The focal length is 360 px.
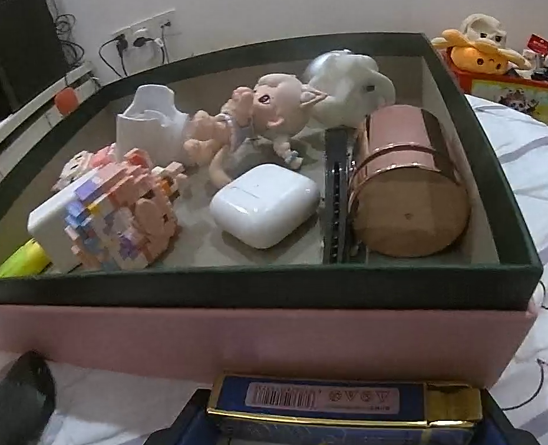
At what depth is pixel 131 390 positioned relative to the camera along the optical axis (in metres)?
0.127

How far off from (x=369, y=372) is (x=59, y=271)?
0.191m

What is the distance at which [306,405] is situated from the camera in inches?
3.60

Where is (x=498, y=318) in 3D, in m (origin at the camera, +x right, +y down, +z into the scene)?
(0.051, 0.021, 0.070)

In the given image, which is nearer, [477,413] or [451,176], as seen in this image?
[477,413]

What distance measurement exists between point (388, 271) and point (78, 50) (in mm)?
1417

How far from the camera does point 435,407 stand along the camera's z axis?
8.2cm

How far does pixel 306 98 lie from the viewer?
0.200 meters

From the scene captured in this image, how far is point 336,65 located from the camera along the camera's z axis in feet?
0.664

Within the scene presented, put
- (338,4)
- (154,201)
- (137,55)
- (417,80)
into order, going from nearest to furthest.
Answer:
1. (154,201)
2. (417,80)
3. (338,4)
4. (137,55)

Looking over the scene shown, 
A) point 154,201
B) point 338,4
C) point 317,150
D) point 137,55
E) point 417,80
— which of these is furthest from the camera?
point 137,55

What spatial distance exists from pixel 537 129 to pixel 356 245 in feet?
0.598

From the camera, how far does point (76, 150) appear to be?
27.7cm

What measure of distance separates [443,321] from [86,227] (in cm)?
13.7

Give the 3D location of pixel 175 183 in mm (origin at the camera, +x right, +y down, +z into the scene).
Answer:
(-48, -20, 173)

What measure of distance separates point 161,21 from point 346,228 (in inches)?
45.56

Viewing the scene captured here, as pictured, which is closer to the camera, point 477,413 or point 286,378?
point 477,413

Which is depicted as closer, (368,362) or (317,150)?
(368,362)

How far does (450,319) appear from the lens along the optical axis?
73mm

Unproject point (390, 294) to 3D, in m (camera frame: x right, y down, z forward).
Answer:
(0.025, 0.015, 0.074)

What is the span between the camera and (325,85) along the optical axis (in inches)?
8.05

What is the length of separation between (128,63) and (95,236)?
118.8 cm

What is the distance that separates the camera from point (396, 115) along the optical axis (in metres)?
0.146
